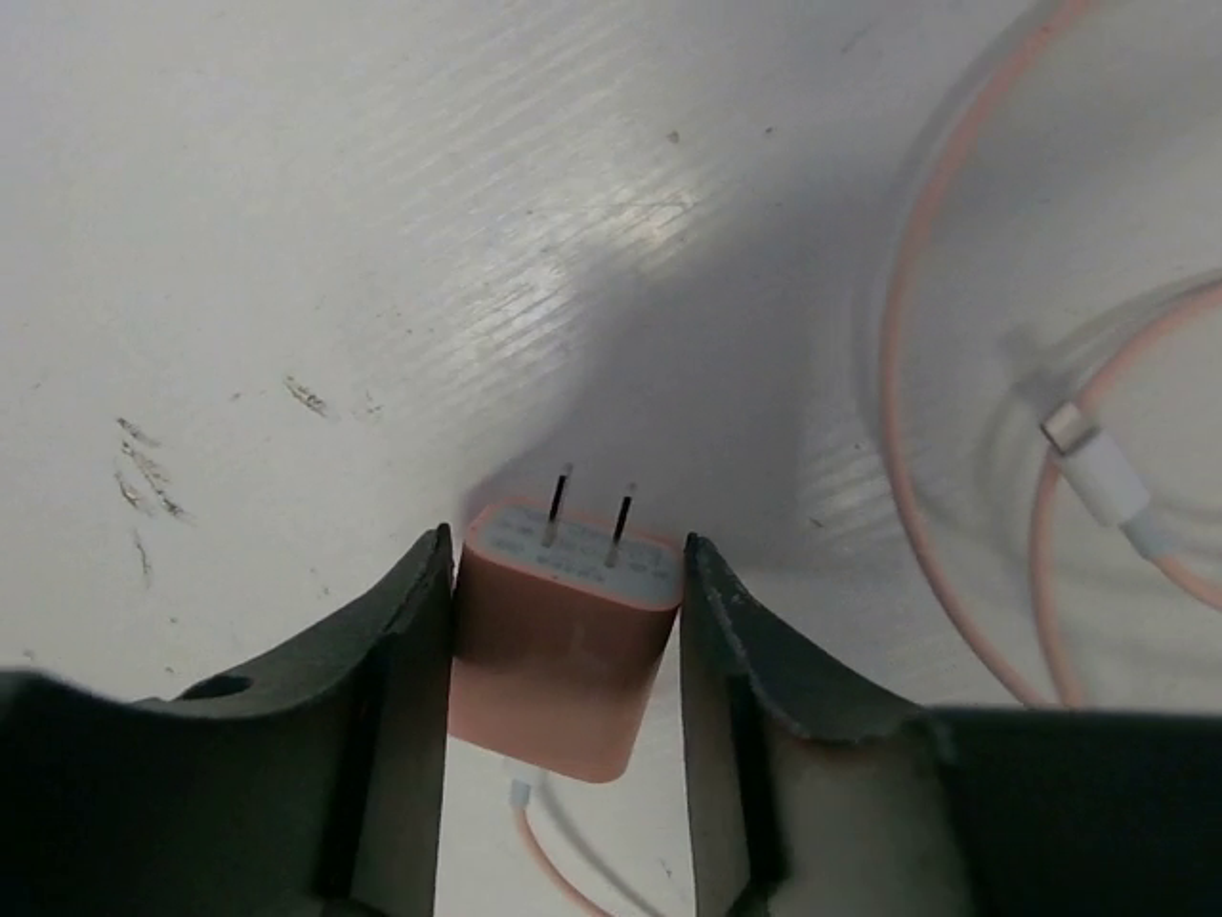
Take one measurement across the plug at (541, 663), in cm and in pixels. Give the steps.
Physical size ≈ 4.7 cm
Endpoints: (512, 757), (588, 520)
Size in the image = √((588 - 512)² + (757 - 520)²) = 249 px
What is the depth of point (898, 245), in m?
0.127
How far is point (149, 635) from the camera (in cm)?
18.6
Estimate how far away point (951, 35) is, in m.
0.116
